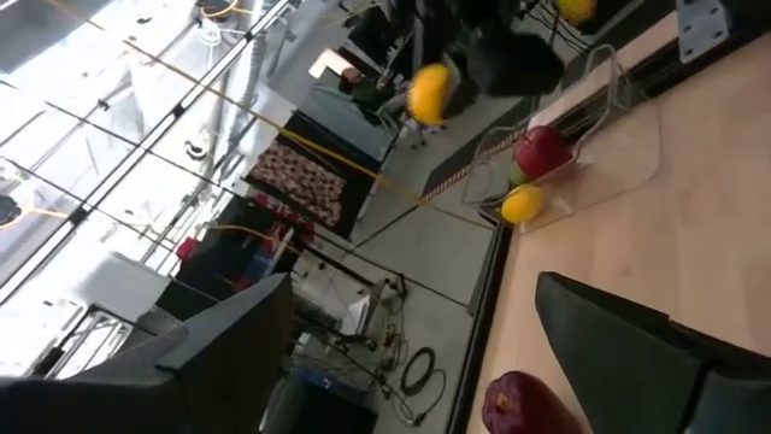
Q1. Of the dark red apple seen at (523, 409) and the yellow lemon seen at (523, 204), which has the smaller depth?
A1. The dark red apple

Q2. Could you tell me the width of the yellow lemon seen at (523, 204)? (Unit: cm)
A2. ~5.8 cm

